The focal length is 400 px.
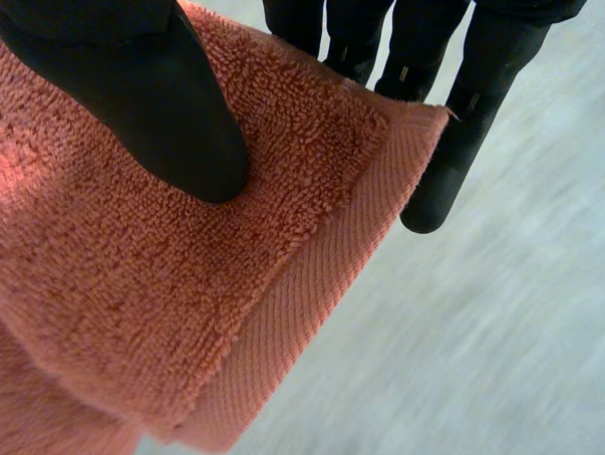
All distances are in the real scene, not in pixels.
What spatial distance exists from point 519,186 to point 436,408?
1.220ft

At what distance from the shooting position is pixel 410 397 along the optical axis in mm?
581

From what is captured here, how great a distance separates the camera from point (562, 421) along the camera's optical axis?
621mm

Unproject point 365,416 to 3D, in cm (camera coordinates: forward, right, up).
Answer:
(56.8, 9.0, -27.0)

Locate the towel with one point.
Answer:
(135, 315)

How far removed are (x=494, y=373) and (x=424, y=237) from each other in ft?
0.769

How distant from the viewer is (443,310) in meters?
0.601

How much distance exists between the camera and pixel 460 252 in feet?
2.008

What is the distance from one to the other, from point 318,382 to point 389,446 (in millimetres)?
142

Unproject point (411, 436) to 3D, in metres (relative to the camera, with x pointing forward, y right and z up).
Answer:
(0.578, 0.159, -0.304)

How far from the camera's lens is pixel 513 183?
0.638 m

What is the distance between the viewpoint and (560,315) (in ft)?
2.081

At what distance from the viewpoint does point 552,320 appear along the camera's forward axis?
631mm

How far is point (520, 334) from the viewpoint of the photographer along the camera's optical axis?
0.619 metres

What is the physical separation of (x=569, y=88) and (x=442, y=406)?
22.33 inches
